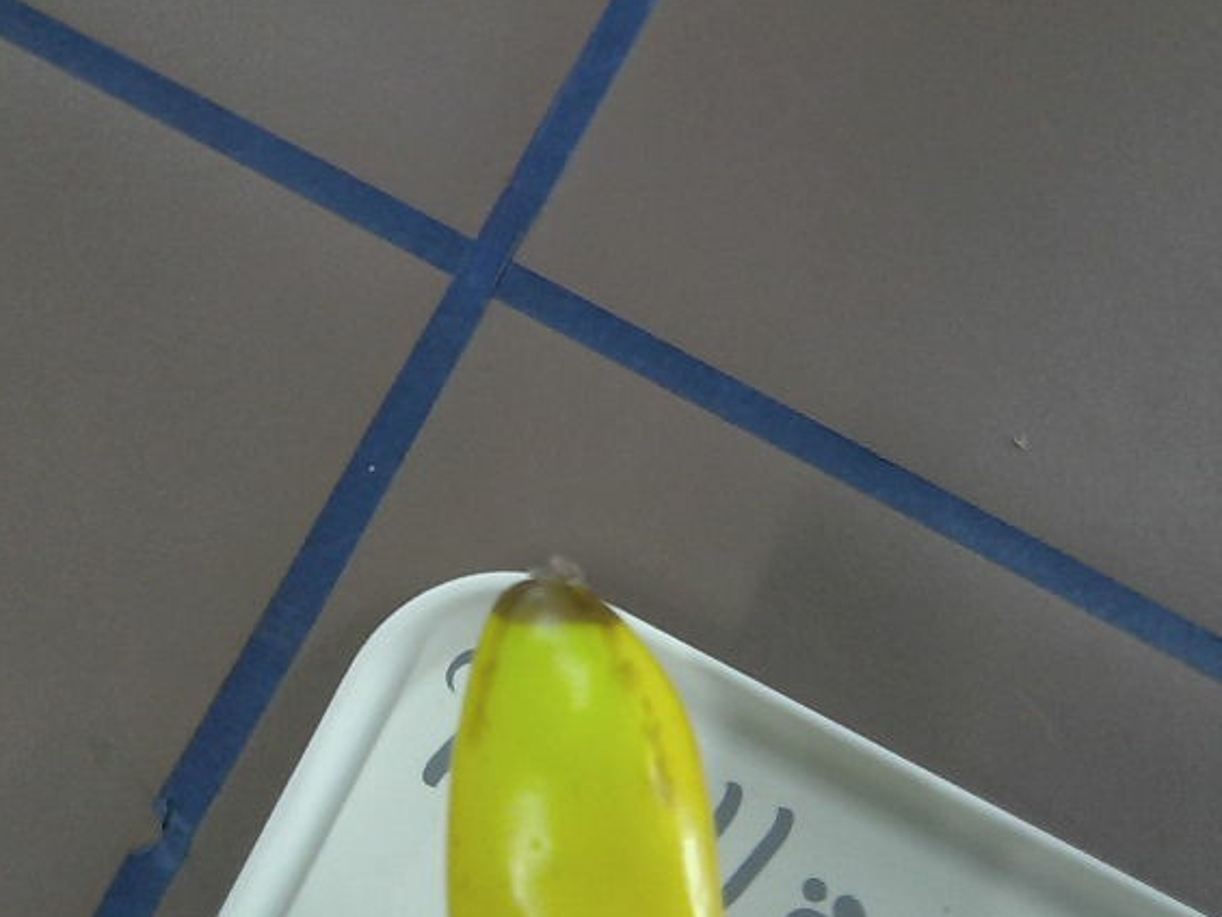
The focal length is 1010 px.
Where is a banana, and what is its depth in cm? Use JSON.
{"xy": [585, 889], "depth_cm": 13.0}
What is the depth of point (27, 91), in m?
0.223
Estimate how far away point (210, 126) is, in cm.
22.6
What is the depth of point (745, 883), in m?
0.207
